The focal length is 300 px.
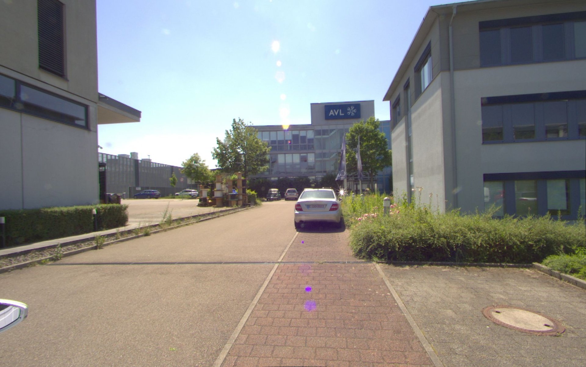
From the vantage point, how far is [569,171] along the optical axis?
41.0 ft

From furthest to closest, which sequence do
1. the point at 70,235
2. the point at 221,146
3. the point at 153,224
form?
the point at 221,146 → the point at 153,224 → the point at 70,235

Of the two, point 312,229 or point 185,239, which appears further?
point 312,229

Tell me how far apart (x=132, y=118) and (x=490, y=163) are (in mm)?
16500

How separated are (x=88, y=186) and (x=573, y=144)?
64.5 feet

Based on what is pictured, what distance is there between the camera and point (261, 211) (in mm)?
21371

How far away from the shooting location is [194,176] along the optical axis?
151 ft

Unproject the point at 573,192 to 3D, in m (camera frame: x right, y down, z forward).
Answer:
(11.79, 0.14, 12.63)

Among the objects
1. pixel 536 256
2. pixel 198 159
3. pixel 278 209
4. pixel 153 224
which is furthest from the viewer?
pixel 198 159

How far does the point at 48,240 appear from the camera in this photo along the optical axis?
8031 mm

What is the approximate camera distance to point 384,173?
47.5 meters

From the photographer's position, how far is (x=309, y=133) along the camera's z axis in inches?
1914

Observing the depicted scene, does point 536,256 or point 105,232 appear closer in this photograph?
point 536,256

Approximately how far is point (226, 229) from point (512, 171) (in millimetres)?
12181

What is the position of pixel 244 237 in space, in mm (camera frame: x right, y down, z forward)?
(-1553, 1462, 9437)

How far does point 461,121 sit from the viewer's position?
13.2 m

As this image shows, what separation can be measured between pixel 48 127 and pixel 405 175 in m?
19.8

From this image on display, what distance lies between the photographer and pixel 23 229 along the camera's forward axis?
7787 millimetres

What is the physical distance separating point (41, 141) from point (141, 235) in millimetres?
4225

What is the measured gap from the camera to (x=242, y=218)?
15934mm

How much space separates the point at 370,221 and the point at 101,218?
927 cm

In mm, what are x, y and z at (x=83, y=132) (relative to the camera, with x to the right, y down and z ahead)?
(-7962, -2048, 11371)

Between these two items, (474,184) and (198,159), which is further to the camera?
(198,159)
